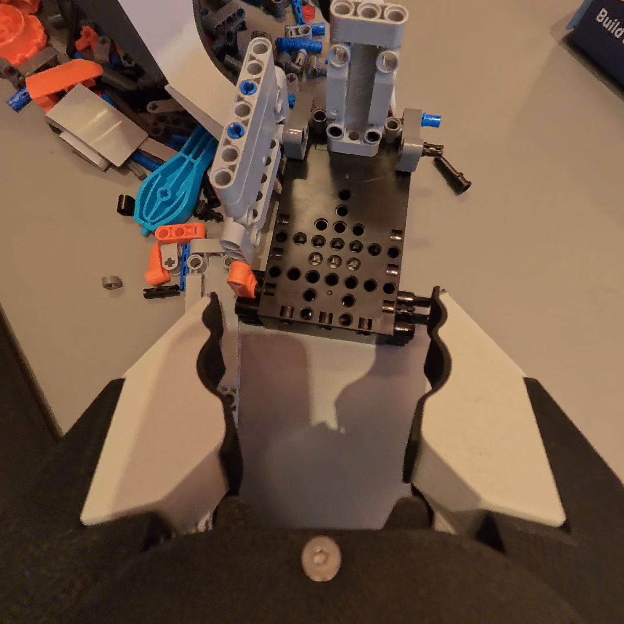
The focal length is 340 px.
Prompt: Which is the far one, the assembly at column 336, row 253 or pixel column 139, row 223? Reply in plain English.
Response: Of the assembly at column 336, row 253 and pixel column 139, row 223, the camera is farther from pixel column 139, row 223.

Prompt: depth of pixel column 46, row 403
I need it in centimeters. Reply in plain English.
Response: The range from the camera to pixel column 46, row 403 is 15.8 cm.

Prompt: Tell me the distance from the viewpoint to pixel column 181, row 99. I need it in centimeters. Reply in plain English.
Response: The camera is separated from pixel column 181, row 99 by 13.6 cm.

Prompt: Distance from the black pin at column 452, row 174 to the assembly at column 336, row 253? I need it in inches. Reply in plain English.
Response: The actual distance between the assembly at column 336, row 253 and the black pin at column 452, row 174 is close to 3.2 in.

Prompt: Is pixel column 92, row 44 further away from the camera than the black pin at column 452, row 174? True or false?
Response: true

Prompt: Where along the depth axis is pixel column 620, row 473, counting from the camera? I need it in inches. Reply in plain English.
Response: The camera is separated from pixel column 620, row 473 by 5.4 in.

